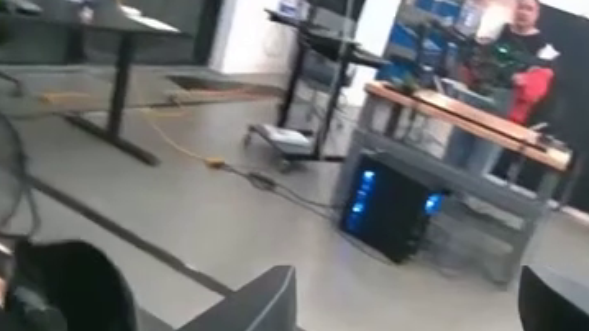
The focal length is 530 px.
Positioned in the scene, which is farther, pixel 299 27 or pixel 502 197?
pixel 299 27

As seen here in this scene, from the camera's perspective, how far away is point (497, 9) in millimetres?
3515

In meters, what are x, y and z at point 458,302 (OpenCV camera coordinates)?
(0.872, 0.725, 2.696)

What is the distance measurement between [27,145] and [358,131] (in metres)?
1.85

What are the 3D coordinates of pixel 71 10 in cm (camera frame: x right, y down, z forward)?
(-104.7, -73.5, 273.1)

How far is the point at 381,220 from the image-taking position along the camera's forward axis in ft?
9.77

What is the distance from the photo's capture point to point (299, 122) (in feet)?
14.58

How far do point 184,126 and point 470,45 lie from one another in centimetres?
211.0

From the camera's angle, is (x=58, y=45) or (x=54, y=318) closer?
(x=54, y=318)

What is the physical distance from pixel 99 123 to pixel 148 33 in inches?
33.52

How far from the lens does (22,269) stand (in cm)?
26.3

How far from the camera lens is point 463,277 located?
297.6 cm

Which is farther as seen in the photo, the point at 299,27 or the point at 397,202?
the point at 299,27

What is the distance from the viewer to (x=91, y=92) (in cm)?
409.7

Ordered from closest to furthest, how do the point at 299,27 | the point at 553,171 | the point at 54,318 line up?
the point at 54,318
the point at 553,171
the point at 299,27

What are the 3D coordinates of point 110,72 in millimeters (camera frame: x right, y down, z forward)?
(-1507, -767, 4724)

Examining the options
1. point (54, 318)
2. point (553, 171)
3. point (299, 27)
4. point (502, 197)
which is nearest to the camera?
point (54, 318)

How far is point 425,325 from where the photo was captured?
2.42 meters

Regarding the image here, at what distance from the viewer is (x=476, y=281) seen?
2.98 metres

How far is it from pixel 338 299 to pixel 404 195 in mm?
743

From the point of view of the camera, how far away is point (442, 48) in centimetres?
337.6

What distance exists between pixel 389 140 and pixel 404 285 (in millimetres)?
904

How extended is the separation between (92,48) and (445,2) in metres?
3.10
